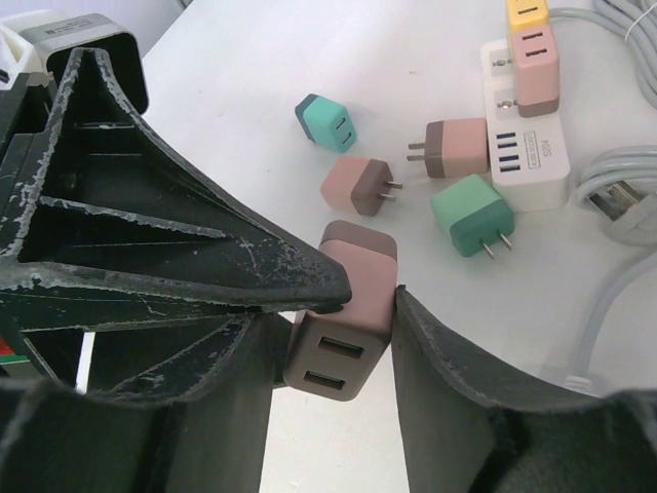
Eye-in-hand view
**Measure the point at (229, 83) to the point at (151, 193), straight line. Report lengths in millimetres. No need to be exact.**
~457 mm

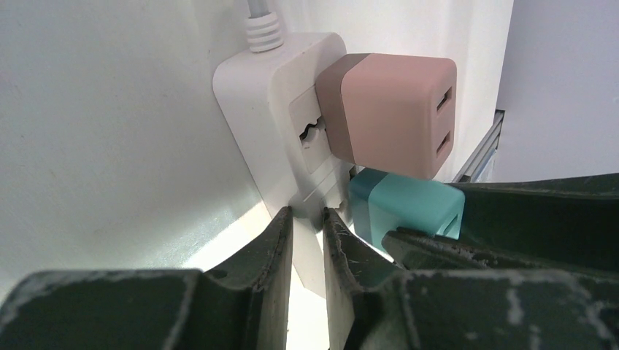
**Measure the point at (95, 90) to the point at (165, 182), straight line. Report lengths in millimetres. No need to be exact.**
~38 mm

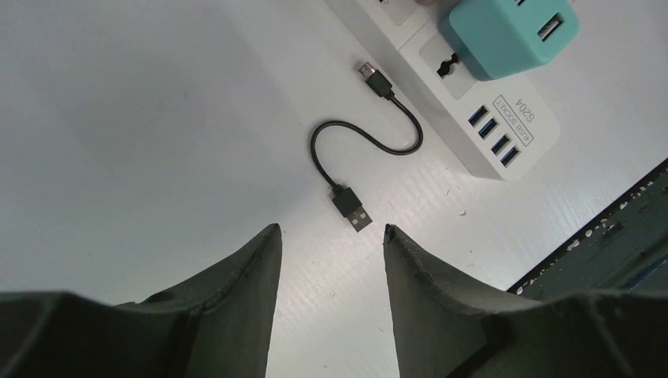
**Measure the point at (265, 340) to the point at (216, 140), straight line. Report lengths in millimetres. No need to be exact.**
~120 mm

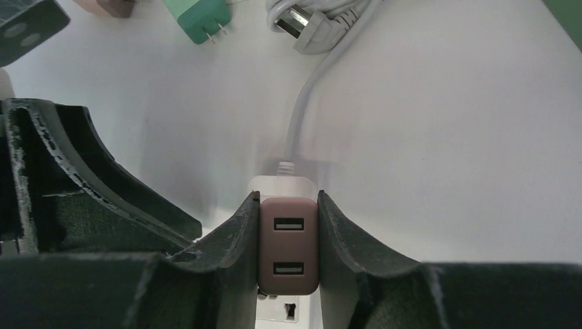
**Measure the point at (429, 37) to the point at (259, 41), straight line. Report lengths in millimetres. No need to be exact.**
~141 mm

